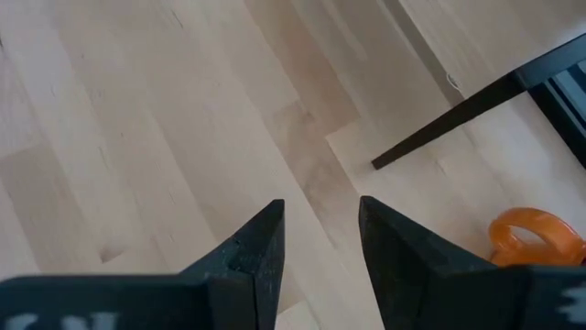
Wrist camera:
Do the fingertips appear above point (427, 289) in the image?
Yes.
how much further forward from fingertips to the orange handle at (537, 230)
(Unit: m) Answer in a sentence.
For the fingertips to be even with the orange handle at (537, 230), the arm must advance 0.114 m.
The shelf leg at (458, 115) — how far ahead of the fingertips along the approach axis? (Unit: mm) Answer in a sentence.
Along the tool axis, the shelf leg at (458, 115) sits beyond the tool tip by 76 mm.
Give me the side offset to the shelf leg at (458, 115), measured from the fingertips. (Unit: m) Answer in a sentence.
I need to move sideways to line up with the shelf leg at (458, 115), and the move is 0.085 m right.
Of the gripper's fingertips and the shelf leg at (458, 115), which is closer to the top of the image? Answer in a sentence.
The shelf leg at (458, 115) is closer to the top edge than the gripper's fingertips.
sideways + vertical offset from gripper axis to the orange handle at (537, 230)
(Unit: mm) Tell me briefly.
Go 192 mm right and 81 mm down.
